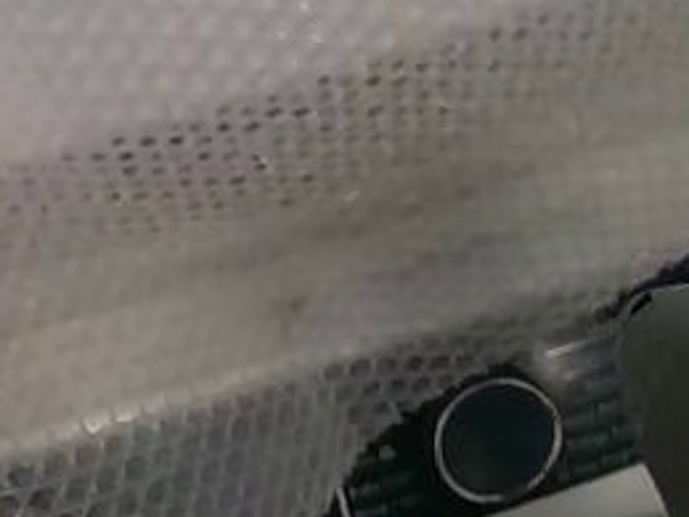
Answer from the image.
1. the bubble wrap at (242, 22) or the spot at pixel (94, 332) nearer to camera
The bubble wrap at (242, 22)
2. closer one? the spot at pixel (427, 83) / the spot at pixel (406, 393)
The spot at pixel (427, 83)
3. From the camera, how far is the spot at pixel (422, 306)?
34.5 centimetres
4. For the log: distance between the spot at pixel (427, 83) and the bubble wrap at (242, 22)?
5.7 centimetres
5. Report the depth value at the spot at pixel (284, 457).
35.5 centimetres
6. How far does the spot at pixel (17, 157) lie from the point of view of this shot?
26.5 centimetres
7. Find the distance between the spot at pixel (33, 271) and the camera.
28.5 centimetres
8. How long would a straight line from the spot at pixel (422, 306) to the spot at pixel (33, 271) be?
12.5 centimetres
